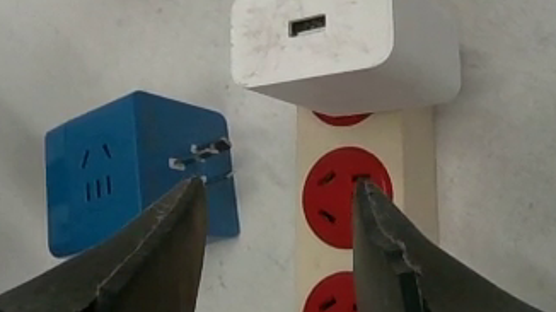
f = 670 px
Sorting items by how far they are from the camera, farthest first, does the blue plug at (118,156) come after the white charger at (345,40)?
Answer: No.
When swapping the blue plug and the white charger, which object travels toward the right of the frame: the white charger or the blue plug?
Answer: The blue plug.
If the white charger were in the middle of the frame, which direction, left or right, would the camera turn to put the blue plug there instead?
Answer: Left.
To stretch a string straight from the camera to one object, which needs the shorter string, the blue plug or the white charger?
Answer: The white charger.
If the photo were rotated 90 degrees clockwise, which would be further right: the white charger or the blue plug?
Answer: The white charger.
